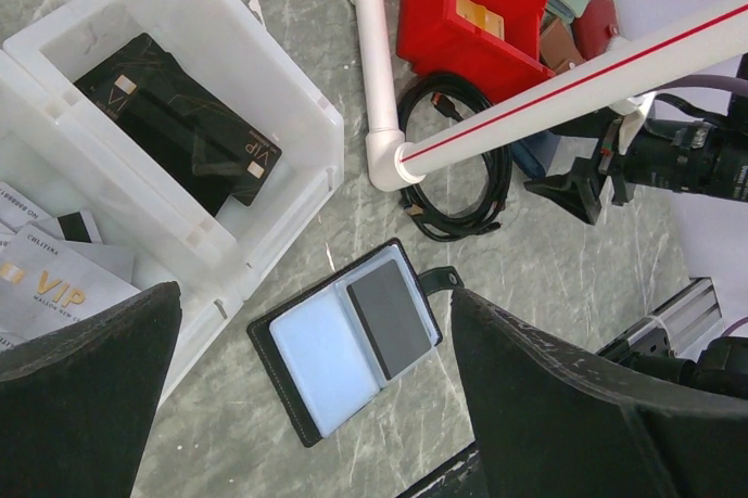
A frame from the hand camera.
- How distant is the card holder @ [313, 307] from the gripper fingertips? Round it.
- It's 8 inches.
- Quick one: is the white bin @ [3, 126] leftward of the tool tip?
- yep
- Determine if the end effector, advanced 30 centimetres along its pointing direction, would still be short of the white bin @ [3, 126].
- nope
